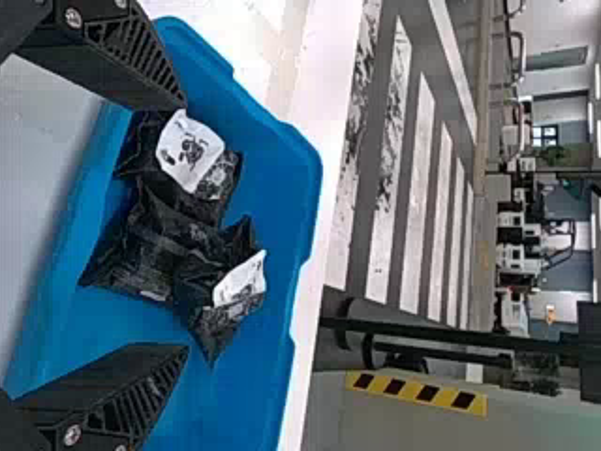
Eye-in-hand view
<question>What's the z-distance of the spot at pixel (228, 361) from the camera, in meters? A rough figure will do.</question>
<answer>0.42</answer>
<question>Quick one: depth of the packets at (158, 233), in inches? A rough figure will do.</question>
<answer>12</answer>
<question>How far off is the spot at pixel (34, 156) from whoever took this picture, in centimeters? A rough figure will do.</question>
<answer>29</answer>
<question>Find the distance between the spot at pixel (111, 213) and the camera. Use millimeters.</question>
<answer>316</answer>
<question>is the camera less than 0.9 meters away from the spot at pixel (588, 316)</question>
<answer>No</answer>
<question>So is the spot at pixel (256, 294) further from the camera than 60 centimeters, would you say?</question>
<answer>No</answer>
